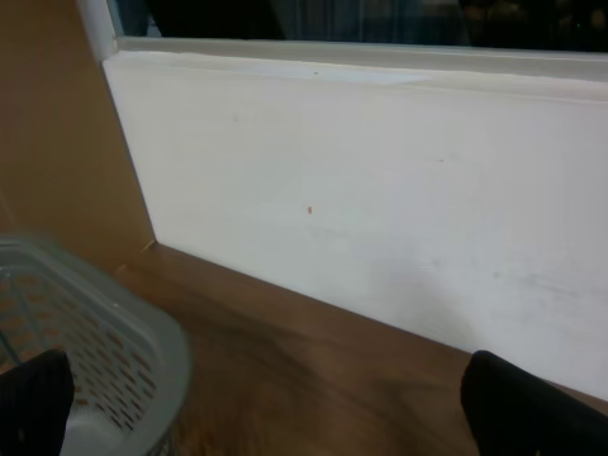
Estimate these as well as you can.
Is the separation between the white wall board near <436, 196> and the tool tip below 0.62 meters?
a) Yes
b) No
a
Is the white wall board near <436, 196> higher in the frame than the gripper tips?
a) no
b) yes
b
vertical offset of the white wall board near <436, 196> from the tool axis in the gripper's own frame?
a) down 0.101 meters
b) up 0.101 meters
a
